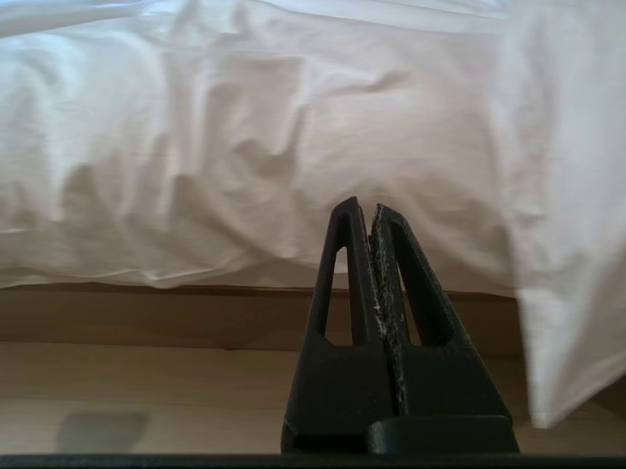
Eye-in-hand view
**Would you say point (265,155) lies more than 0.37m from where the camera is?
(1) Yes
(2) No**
1

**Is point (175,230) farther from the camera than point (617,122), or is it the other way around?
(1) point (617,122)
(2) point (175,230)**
2

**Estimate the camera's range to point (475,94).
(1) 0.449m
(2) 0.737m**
1

